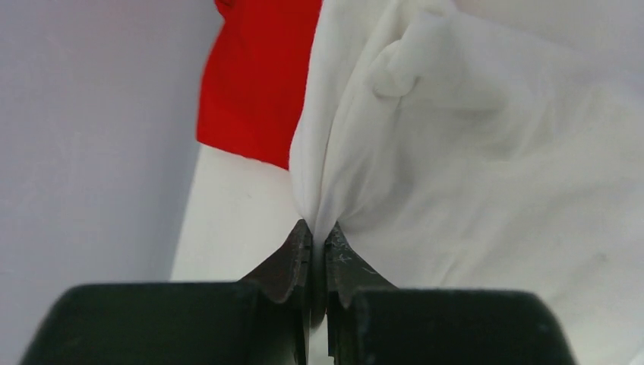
* **relative depth the soft white cloth t-shirt near x=471, y=152 wrt the surface at x=503, y=350:** 7in
* **direct distance the surface at x=503, y=350–the soft white cloth t-shirt near x=471, y=152:** 8in
* **true distance the surface at x=265, y=26 to the surface at x=106, y=77:** 8in
* **the surface at x=177, y=189 distance from lens:** 20in
* **sensor-to-surface at x=106, y=77 distance:** 15in
* **the surface at x=265, y=26 distance to camera:** 13in
